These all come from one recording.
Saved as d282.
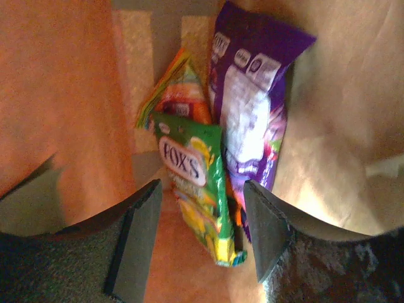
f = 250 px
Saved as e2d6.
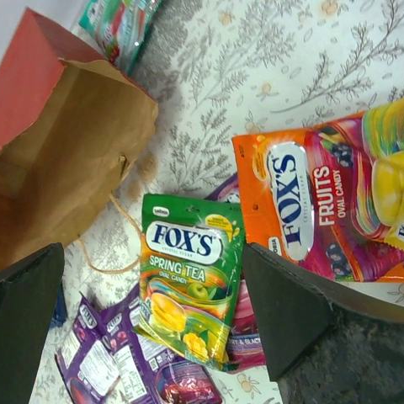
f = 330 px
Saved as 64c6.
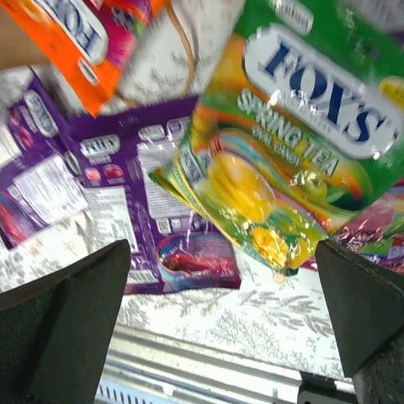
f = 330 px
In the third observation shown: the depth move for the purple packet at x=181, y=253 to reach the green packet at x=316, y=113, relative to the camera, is closer
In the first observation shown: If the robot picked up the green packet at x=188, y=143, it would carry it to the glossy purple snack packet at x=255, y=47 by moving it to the right in the frame.
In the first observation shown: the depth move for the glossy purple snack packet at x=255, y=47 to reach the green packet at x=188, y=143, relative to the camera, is farther
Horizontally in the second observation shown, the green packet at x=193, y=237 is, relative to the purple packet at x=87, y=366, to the right.
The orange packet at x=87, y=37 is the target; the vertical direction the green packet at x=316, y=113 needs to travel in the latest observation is up.
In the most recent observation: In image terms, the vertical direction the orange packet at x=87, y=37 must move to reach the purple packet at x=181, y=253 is down.
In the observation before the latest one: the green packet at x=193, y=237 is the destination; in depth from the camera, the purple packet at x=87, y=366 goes closer
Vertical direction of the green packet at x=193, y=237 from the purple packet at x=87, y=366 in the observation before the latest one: up
